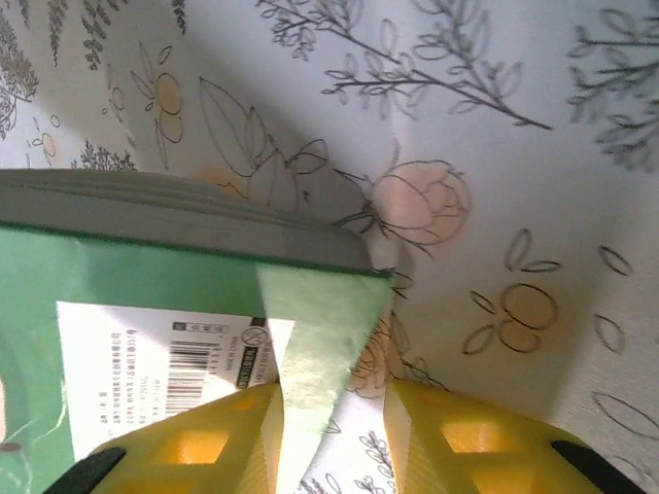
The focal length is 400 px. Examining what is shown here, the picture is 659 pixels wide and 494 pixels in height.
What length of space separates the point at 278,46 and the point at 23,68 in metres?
0.122

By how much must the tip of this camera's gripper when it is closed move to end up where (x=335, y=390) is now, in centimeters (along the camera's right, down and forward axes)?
(-0.1, -0.2, 0.1)

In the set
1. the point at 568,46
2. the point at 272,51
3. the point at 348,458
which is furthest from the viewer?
the point at 348,458

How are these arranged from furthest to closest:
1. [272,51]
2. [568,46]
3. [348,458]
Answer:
1. [348,458]
2. [272,51]
3. [568,46]

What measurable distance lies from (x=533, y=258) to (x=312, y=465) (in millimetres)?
92

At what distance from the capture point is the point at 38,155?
0.160m

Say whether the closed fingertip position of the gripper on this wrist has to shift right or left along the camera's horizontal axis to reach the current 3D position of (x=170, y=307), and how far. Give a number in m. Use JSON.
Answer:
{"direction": "left", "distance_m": 0.030}

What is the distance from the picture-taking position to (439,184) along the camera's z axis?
0.071 meters

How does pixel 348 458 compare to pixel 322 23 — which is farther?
pixel 348 458

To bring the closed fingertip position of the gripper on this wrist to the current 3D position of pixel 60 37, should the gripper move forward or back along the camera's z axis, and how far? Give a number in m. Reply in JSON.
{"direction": "forward", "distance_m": 0.031}

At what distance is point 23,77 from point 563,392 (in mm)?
193

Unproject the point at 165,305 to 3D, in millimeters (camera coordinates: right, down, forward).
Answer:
(-29, 10, 70)

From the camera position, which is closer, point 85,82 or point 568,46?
point 568,46

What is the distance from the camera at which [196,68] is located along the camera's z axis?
0.312 ft

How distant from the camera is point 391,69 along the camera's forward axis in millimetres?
69

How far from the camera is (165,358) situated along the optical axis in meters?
0.079

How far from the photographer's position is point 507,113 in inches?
2.40

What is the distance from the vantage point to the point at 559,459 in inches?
2.29

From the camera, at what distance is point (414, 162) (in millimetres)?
72

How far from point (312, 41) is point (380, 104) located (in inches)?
0.73

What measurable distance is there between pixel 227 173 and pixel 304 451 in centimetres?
7.8

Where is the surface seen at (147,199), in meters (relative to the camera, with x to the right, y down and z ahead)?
(-0.034, -0.009, 0.073)

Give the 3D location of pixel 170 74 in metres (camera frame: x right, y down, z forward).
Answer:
(-0.041, -0.044, 0.101)

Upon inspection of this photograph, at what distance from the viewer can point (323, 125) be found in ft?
0.263

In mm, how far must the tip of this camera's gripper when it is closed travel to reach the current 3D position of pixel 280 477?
45

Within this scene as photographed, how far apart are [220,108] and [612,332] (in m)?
0.090
